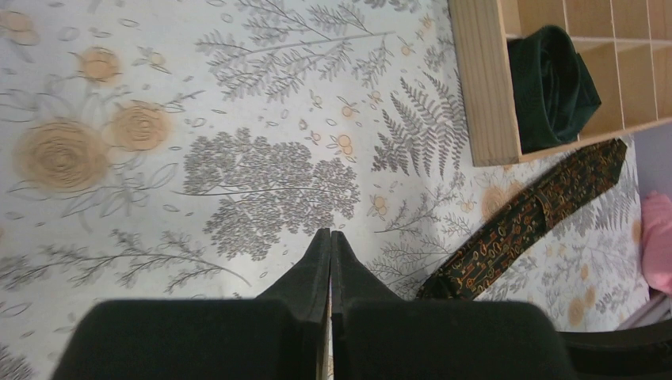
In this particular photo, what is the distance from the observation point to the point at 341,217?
270 mm

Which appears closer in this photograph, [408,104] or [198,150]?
[198,150]

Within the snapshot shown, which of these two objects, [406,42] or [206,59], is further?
[406,42]

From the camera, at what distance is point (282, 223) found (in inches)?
9.64

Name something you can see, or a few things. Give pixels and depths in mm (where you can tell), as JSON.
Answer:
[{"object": "black coiled tie", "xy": [551, 88]}, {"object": "wooden tray", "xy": [479, 95], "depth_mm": 326}]

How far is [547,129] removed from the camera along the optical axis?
0.298 meters

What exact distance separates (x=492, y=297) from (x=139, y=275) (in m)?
0.331

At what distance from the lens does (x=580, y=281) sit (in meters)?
0.455

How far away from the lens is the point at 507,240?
0.356 m

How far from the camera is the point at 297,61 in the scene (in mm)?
252

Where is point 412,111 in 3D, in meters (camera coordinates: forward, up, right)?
(0.308, 0.075, 0.068)

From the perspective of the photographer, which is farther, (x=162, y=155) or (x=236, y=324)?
(x=162, y=155)

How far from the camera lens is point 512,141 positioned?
30.8 cm

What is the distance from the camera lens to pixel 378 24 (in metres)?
0.290

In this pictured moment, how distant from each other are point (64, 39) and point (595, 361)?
350mm

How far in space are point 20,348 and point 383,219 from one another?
24.0 cm

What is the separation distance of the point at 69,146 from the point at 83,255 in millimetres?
60

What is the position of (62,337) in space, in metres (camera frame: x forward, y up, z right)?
(0.181, -0.078, -0.148)
